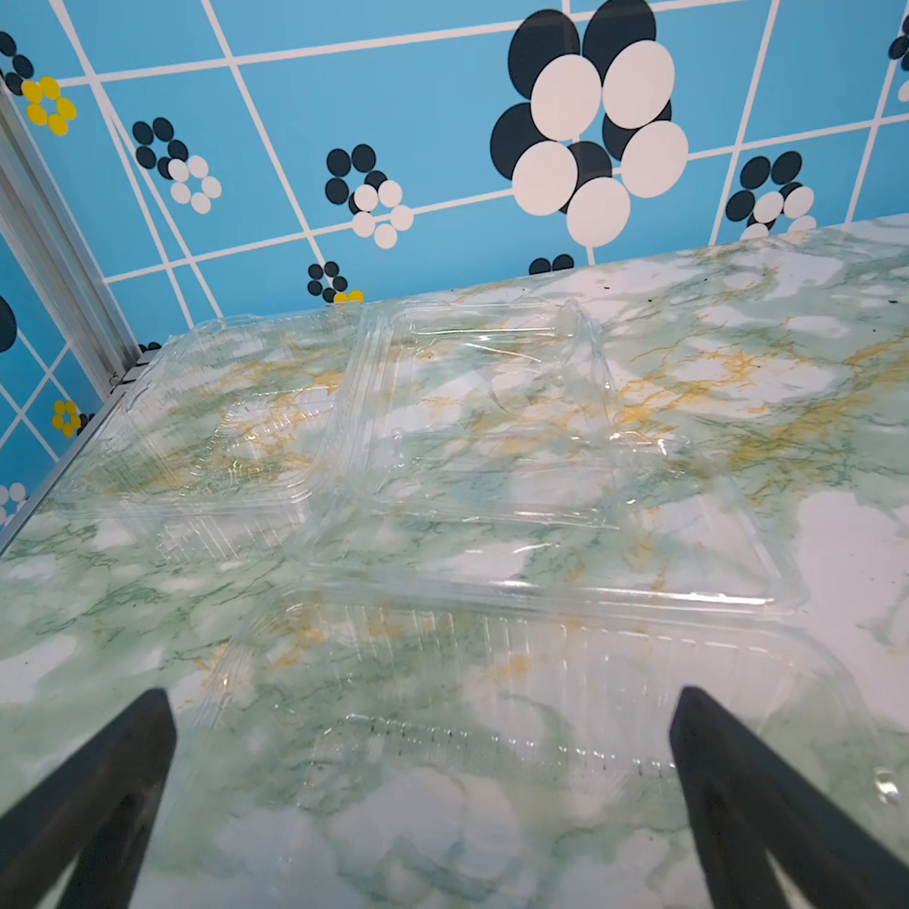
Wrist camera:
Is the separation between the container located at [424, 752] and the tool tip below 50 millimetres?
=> nope
